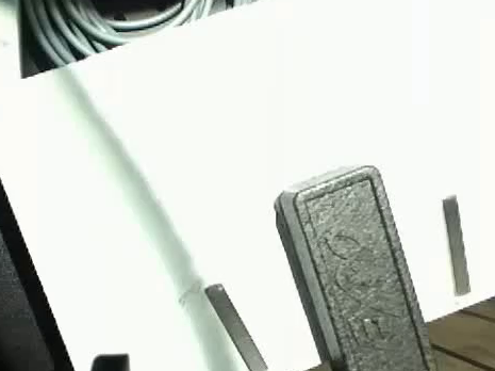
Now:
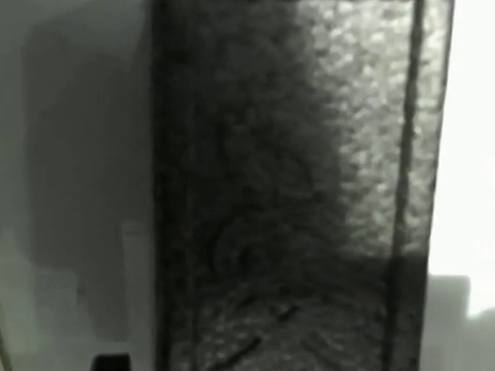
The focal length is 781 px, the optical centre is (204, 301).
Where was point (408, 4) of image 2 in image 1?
[378, 193]
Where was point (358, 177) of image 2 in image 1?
[384, 249]
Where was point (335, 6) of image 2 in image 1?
[357, 201]
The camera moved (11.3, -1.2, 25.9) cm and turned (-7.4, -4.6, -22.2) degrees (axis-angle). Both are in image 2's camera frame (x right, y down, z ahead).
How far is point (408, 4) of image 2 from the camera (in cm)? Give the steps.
In image 1: (378, 193)
Lens distortion: small
Without the rotation = (378, 193) rotated by (7.4, 4.6, 22.2) degrees = (497, 177)
Disparity in y = 177 - 4 = 173 px
Pixels from centre = 177 - 301 = -124 px
Depth = (focal length * move down - pixels from centre * move ahead) / disparity = (781 * (-1.2) - (-124) * 25.9) / 173 = (-937.2 - (-3211.6)) / 173 = 2274.4 / 173 = 13.1 cm
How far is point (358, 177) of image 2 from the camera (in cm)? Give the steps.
In image 1: (384, 249)
Lens distortion: small
Without the rotation = (384, 249) rotated by (7.4, 4.6, 22.2) degrees = (479, 234)
Disparity in x = 479 - 358 = 121 px
Pixels from centre = 479 - 204 = 275 px
Depth = (focal length * move right - pixels from centre * move ahead) / disparity = (781 * 11.3 - 275 * 25.9) / 121 = (8825.3 - 7122.5) / 121 = 1702.8 / 121 = 14.1 cm
